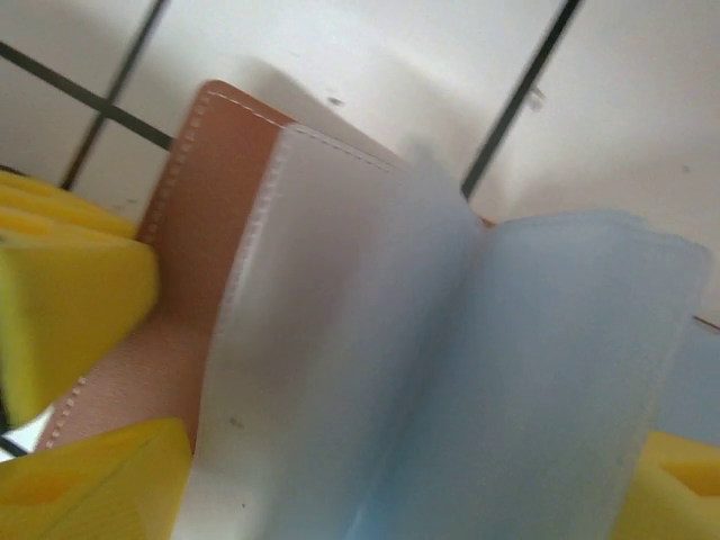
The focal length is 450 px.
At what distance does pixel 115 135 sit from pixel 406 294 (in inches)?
3.68

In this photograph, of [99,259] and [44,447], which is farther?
[44,447]

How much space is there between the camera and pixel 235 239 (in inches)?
4.15

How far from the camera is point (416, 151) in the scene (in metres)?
0.116

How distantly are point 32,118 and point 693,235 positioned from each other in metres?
0.182

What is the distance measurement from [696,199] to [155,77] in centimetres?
14.6

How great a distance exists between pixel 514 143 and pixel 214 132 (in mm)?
75

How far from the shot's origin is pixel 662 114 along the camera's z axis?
109 millimetres

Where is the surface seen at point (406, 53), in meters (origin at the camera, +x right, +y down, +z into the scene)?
(0.012, -0.058, 0.116)

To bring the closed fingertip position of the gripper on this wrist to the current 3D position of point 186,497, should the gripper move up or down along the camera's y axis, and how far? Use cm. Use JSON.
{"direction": "down", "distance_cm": 1.8}

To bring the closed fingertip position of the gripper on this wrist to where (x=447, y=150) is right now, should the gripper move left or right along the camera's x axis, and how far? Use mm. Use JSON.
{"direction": "right", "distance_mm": 21}

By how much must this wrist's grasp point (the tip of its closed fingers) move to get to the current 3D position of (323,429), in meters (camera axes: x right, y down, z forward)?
(-0.011, 0.002, 0.011)

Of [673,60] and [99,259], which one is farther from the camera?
[673,60]

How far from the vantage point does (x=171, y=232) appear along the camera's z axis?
0.107 meters

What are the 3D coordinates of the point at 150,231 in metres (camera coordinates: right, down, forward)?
(-0.051, -0.011, 0.107)

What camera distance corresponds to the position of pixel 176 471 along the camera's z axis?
0.089m

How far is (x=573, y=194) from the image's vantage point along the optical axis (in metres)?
0.112

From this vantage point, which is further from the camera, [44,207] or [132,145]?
[132,145]

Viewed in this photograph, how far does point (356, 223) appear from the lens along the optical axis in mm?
107

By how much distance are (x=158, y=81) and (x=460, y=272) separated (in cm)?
9.8

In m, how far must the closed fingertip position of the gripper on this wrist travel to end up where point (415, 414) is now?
0.017

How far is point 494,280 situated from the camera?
0.335ft

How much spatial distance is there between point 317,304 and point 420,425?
3.7 centimetres

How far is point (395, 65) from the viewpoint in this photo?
0.116 metres

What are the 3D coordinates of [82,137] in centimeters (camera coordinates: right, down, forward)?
(-7.9, -3.9, 12.6)
